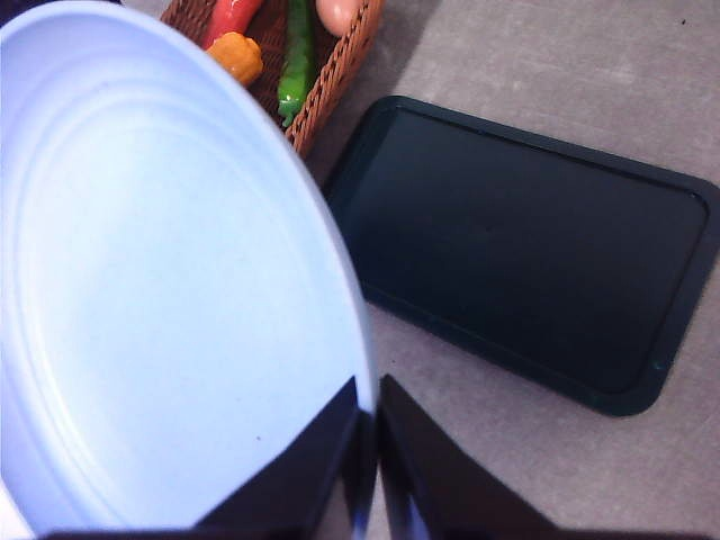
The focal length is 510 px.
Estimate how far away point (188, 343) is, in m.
0.158
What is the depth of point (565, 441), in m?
0.305
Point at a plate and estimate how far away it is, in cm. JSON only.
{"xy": [183, 315], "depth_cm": 15.7}
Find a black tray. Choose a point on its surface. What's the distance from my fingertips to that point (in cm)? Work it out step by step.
Where the fingertips would meet: at (373, 390), depth ≈ 12.3 cm
Black tray: at (556, 258), depth ≈ 33.8 cm
Ahead = object depth − fingertip depth = 33.8 − 12.3 = 21.5 cm
Right of the fingertips ≈ 12.3 cm
Down from the fingertips ≈ -3.6 cm
Distance = √(ahead² + right² + down²) = √(21.5² + 12.3² + (-3.6)²) = 25.0 cm
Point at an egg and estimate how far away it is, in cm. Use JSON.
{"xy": [341, 21], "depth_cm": 41.0}
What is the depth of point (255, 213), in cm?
13.5
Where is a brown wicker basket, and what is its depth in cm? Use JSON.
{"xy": [339, 56], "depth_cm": 38.0}
